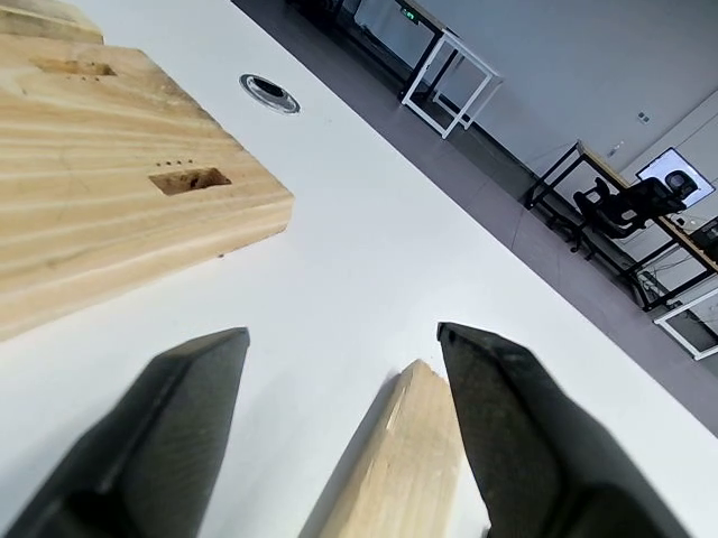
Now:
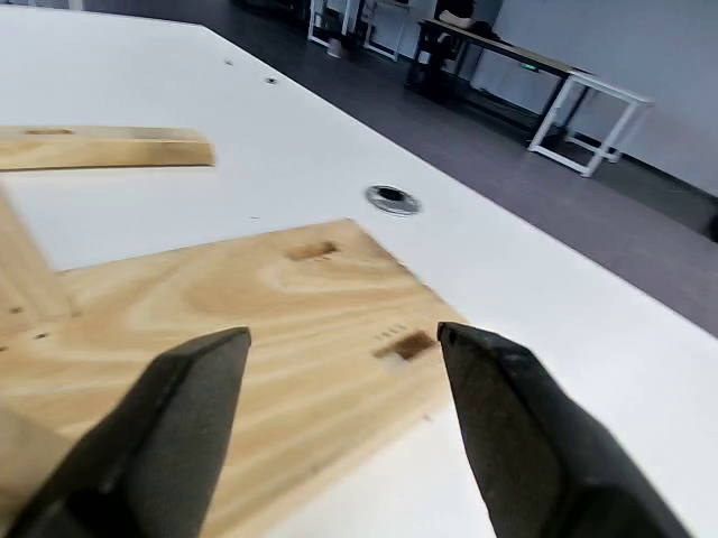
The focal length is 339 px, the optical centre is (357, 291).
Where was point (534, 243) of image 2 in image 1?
[401, 166]
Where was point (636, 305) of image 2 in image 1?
[470, 226]
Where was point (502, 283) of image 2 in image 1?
[372, 193]
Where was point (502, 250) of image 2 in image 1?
[374, 166]
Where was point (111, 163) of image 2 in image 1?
out of view
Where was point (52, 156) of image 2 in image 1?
out of view
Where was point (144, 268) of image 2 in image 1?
out of view
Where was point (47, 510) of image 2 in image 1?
on the gripper
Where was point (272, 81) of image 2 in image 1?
out of view
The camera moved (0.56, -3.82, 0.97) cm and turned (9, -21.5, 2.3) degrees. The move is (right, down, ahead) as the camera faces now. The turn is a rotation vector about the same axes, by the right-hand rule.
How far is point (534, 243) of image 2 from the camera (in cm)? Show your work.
In image 1: (401, 166)
Lens distortion: small
Corrected for the turn = (401, 166) rotated by (-9, 21.5, -2.3) degrees = (534, 208)
Disparity in y = 208 - 243 = -35 px
Pixels from centre = 208 - 291 = -83 px
Depth = (focal length * move down - pixels from centre * move ahead) / disparity = (339 * (-3.82) - (-83) * 0.97) / (-35) = (-1294.98 - (-80.51)) / (-35) = -1214.47 / (-35) = 34.7 cm
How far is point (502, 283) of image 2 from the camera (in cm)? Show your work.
In image 1: (372, 193)
Lens distortion: small
Corrected for the turn = (372, 193) rotated by (-9, 21.5, -2.3) degrees = (502, 240)
Disparity in y = 240 - 283 = -43 px
Pixels from centre = 240 - 291 = -51 px
Depth = (focal length * move down - pixels from centre * move ahead) / disparity = (339 * (-3.82) - (-51) * 0.97) / (-43) = (-1294.98 - (-49.47)) / (-43) = -1245.51 / (-43) = 29.0 cm
